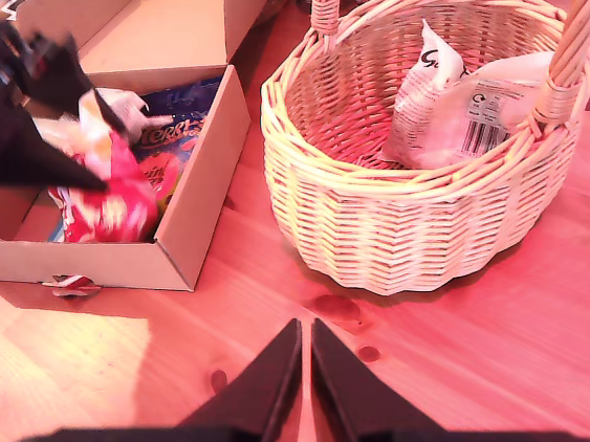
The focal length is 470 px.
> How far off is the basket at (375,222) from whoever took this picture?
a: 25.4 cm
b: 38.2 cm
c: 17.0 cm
a: 25.4 cm
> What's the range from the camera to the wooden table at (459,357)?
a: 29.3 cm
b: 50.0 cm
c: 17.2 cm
a: 29.3 cm
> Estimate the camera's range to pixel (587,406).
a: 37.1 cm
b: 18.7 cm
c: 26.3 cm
c: 26.3 cm
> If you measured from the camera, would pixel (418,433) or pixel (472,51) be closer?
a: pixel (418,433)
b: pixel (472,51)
a: pixel (418,433)
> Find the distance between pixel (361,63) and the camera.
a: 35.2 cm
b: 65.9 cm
a: 35.2 cm
